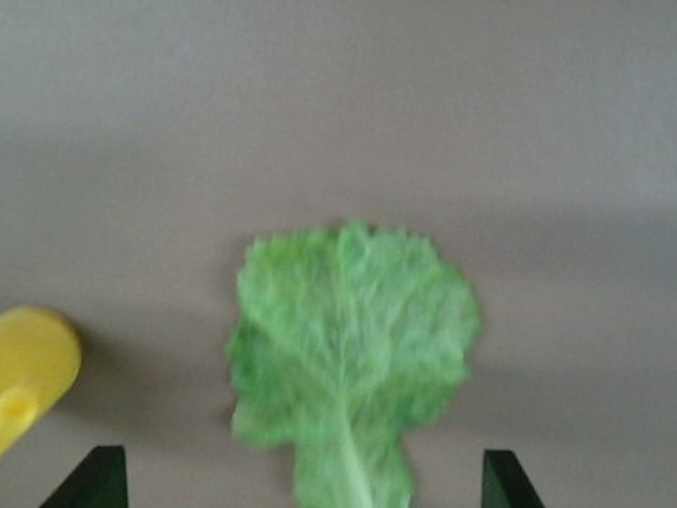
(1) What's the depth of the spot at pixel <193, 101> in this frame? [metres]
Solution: roughly 0.271 m
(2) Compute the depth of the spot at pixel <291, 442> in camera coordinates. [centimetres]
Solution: roughly 30.2 cm
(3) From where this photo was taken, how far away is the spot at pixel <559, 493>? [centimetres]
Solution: roughly 30.3 cm
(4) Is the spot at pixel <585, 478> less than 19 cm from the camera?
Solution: no
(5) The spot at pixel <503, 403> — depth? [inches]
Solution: roughly 11.6 in
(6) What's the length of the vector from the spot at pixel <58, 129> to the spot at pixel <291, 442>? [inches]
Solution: roughly 7.2 in
